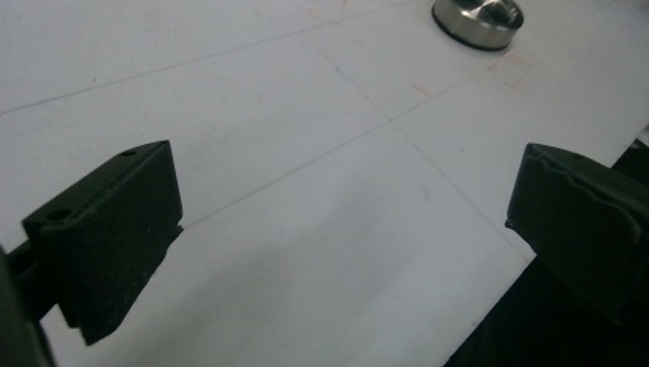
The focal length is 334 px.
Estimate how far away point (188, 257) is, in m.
0.134
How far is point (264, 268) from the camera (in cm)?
13.9
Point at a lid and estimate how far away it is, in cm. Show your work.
Location: (478, 20)
Opposite edges: (438, 26), (521, 26)
Apparent size = 521 - 438 = 83 px
Physical size ≈ 6.5 cm
Depth = focal length · physical size / apparent size = 334 · 6.5 / 83 = 26.2 cm
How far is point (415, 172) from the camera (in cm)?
18.6
